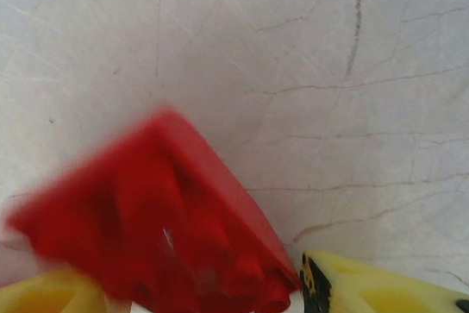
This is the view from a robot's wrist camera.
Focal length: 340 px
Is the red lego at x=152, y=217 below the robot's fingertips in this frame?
No.
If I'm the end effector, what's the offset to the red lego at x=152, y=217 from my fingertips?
Left: 1.4 centimeters, up: 2.6 centimeters, back: 1.1 centimeters.
